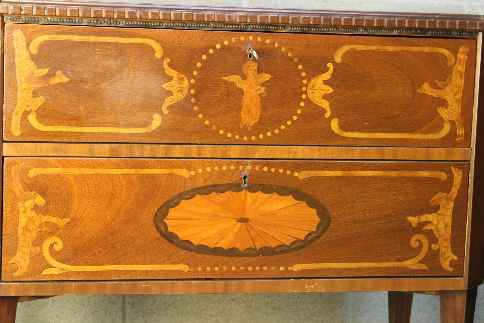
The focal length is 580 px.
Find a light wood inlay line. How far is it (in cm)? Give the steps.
Pixel: (105, 171)
Endpoints: (28, 171), (190, 174)
Apparent span = √((190 − 28)² + (174 − 171)²) = 162 px
Physical span ≈ 27.3 cm
Depth = focal length × physical span ÷ apparent span = 580 × 27.3 ÷ 162 = 97.7 cm
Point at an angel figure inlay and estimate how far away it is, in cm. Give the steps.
Pixel: (250, 92)
Endpoints: (250, 60), (250, 129)
Apparent span = 129 − 60 = 69 px
Physical span ≈ 11.8 cm
Depth = focal length × physical span ÷ apparent span = 580 × 11.8 ÷ 69 = 99.2 cm
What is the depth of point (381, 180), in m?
1.023
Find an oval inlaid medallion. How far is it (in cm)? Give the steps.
Pixel: (242, 220)
Endpoints: (154, 220), (329, 220)
Apparent span = 329 − 154 = 175 px
Physical span ≈ 30.4 cm
Depth = focal length × physical span ÷ apparent span = 580 × 30.4 ÷ 175 = 100.8 cm
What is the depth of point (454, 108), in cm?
102.7
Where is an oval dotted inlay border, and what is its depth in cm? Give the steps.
Pixel: (260, 135)
Endpoints: (191, 93), (306, 88)
Apparent span = √((306 − 191)² + (93 − 88)²) = 115 px
Physical span ≈ 19.7 cm
Depth = focal length × physical span ÷ apparent span = 580 × 19.7 ÷ 115 = 99.4 cm
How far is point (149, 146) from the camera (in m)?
0.989
